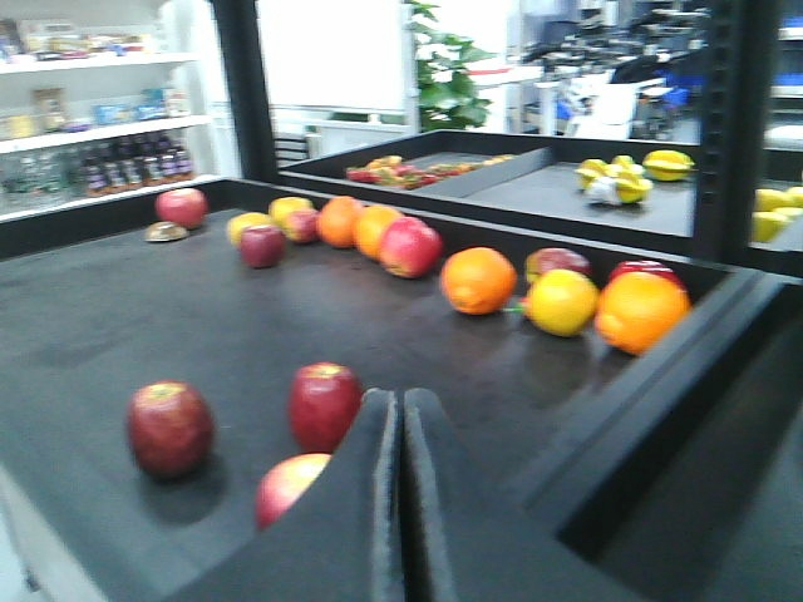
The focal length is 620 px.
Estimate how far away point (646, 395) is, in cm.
51.7
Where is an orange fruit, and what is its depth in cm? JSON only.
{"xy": [478, 276], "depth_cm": 81.3}
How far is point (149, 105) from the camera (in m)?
3.07
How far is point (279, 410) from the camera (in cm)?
64.6
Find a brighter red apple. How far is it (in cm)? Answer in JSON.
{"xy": [291, 477], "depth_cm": 43.7}
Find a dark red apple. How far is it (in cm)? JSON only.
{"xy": [171, 423], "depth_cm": 52.1}
